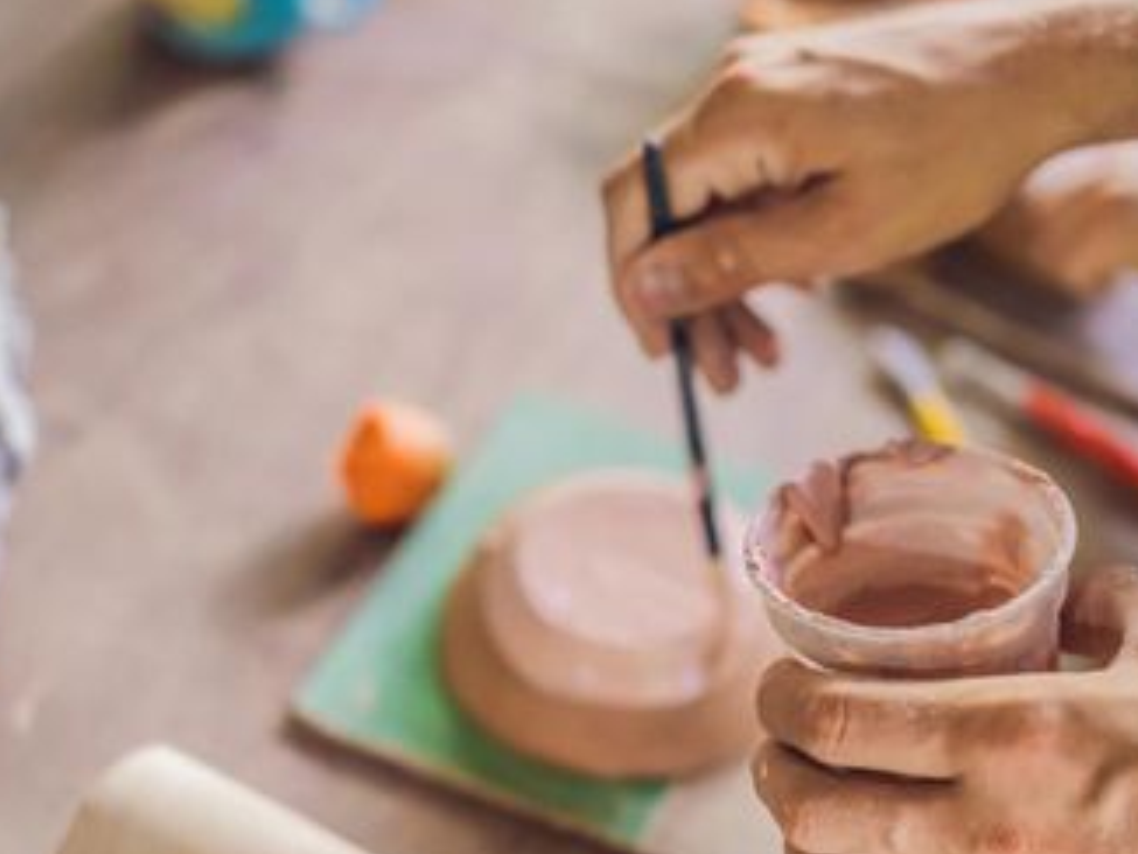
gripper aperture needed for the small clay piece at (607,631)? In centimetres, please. I'd put it at 10.2 centimetres.
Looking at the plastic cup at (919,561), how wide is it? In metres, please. I'd say 0.085 metres.
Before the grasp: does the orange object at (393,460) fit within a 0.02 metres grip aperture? no
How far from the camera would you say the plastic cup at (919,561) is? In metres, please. Roughly 0.810 metres from the viewpoint.
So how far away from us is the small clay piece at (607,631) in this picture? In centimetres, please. Depth: 93.8 centimetres.
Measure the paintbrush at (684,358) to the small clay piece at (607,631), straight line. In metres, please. Approximately 0.088 metres.
